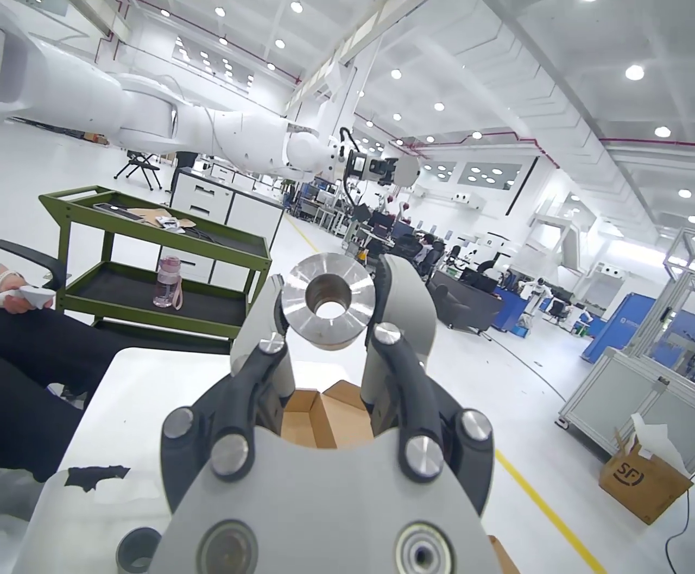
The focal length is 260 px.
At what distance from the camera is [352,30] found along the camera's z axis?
396.9cm

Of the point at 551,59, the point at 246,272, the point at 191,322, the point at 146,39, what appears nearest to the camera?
the point at 191,322

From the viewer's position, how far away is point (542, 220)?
482.1 cm

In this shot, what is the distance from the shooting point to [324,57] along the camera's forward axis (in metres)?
5.004

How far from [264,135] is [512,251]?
3393mm

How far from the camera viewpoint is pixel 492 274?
3214mm

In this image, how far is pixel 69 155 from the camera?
335.2 cm

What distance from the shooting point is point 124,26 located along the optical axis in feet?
16.783

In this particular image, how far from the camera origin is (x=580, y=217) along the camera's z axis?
16.474 feet

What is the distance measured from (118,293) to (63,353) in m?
0.495

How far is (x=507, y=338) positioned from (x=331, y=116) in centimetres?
448.4

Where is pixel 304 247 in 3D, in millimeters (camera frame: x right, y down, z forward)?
(-619, -466, 4367)

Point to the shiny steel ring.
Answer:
(326,329)

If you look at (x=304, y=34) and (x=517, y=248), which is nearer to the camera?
(x=517, y=248)

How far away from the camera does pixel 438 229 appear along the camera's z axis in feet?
19.837

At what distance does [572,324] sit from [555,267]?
4.182 ft

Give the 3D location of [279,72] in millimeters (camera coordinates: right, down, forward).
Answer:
(-1490, -4891, 6100)
